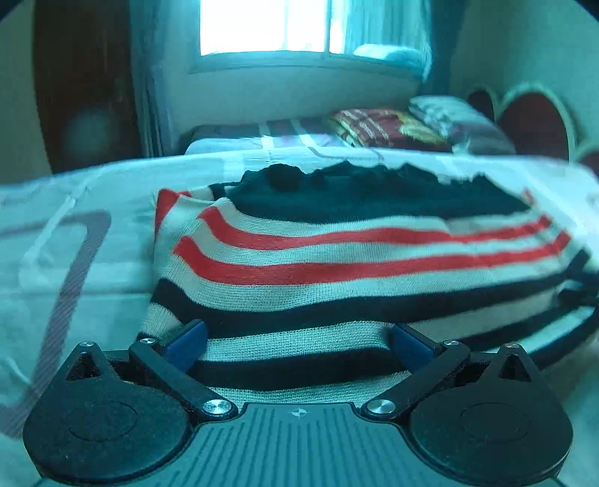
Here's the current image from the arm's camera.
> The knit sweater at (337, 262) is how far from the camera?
Roughly 0.177 m.
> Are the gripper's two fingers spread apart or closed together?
The gripper's two fingers are spread apart.
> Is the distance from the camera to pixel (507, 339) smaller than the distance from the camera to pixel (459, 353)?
No.
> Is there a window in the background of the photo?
Yes, there is.
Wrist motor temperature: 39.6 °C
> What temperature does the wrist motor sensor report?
The wrist motor sensor reports 39.6 °C.
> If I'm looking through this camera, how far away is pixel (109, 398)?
Roughly 0.058 m.
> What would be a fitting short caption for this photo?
Gripper facing striped knitwear on a bed
